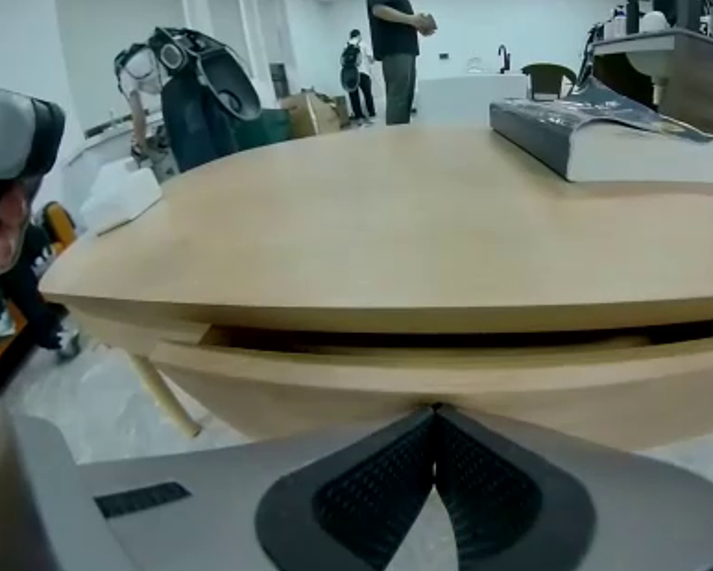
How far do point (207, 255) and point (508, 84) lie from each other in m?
2.020

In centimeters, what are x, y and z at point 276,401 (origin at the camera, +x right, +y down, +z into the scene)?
(-3.4, 4.7, 11.3)

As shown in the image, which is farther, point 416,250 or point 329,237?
point 329,237

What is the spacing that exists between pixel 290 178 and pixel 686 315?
0.335 m

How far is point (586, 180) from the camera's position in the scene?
0.464 ft

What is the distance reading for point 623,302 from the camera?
6.7 cm

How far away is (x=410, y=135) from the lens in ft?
1.212

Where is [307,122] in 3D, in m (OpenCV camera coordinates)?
(-0.725, -2.078, 3.372)

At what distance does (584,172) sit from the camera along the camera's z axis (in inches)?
5.47

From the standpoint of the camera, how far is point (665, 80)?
0.485 metres

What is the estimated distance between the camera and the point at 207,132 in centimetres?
143.7

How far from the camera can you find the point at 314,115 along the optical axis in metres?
3.355

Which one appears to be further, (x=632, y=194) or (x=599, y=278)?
(x=632, y=194)

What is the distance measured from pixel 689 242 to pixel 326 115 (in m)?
4.329

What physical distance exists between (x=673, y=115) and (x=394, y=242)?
3.741ft

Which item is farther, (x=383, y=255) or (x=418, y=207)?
(x=418, y=207)

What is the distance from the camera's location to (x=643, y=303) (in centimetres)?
6.5

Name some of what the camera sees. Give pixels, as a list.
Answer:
- drawer (494, 383)
